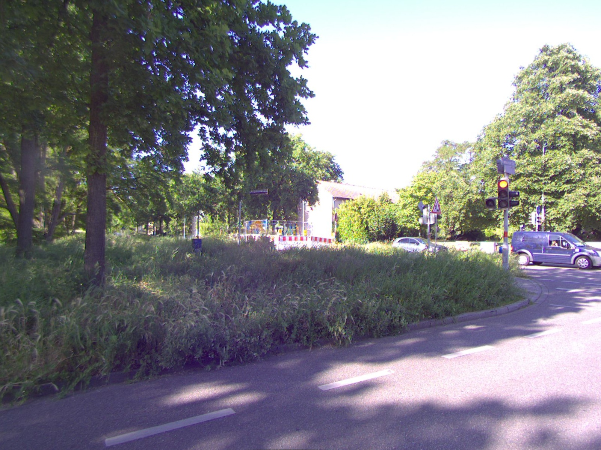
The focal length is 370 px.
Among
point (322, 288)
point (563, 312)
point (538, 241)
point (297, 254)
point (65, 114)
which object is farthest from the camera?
point (538, 241)

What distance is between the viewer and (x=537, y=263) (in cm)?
1901

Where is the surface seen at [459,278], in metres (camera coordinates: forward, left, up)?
(7.75, -3.29, -1.06)

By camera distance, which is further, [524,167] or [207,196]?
[207,196]

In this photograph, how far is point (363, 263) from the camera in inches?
373

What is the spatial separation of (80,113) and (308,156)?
27713 mm

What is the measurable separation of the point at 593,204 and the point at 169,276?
30.1m

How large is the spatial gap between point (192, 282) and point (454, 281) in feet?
17.2

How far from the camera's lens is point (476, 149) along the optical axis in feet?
121

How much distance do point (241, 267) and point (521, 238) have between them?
18.4m

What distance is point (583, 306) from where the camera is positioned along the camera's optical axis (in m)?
7.99

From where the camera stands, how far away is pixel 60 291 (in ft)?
17.7

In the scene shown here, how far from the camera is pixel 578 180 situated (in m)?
27.4

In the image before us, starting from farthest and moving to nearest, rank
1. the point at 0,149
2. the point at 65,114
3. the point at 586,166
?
the point at 586,166
the point at 0,149
the point at 65,114

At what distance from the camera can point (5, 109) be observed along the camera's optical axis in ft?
23.2

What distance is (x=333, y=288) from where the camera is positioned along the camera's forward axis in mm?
6984

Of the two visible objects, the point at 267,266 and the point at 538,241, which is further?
the point at 538,241

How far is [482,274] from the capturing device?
27.2 feet

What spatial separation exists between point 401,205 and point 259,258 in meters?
36.5

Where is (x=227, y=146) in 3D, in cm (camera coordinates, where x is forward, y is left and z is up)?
(779, 155, 160)

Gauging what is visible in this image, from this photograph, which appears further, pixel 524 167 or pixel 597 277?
pixel 524 167

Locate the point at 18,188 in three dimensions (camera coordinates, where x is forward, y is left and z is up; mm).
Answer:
(11709, 9126, 1138)

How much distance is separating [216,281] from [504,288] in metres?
6.67
